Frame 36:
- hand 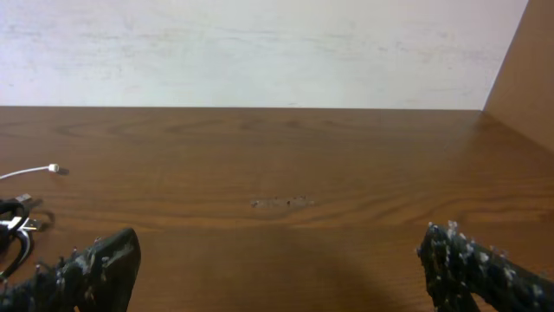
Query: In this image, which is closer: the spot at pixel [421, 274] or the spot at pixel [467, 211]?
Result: spot at pixel [421, 274]
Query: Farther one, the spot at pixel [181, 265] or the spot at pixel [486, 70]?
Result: spot at pixel [486, 70]
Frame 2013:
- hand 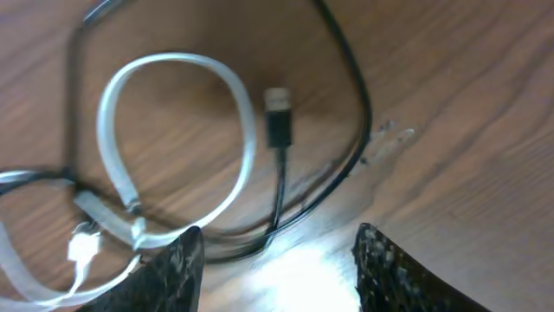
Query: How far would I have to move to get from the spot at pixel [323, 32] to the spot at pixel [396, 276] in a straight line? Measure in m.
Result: 0.132
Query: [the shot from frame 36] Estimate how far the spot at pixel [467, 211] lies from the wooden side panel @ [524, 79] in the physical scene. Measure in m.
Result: 0.374
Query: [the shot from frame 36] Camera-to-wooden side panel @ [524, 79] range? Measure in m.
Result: 0.545
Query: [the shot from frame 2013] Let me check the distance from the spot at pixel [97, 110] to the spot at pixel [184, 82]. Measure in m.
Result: 0.058
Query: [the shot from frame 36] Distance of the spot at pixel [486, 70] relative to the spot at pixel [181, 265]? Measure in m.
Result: 0.708
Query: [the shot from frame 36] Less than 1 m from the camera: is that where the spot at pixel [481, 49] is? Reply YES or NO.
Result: YES
